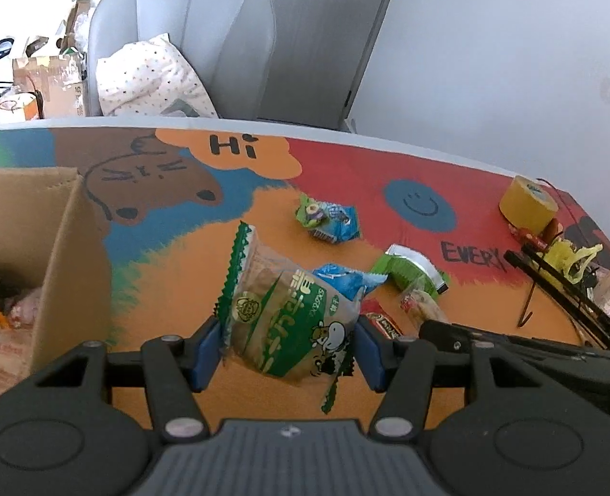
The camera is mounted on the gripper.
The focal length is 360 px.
For the spot at (x=410, y=260) and the spot at (x=177, y=89), which is farther from the camera?

The spot at (x=177, y=89)

Of the two, the spot at (x=34, y=277) and the spot at (x=231, y=82), which one is farther back?

The spot at (x=231, y=82)

Is the spot at (x=374, y=59) less than 1000 millimeters from the camera? True or false?

False

Please report the distance between the lens and the spot at (x=414, y=196). Use mm. A rough figure will do.

Approx. 412 millimeters

How far is the spot at (x=177, y=89) located from the spot at (x=259, y=146) in mm? A rough figure will do.

Approx. 527 millimeters

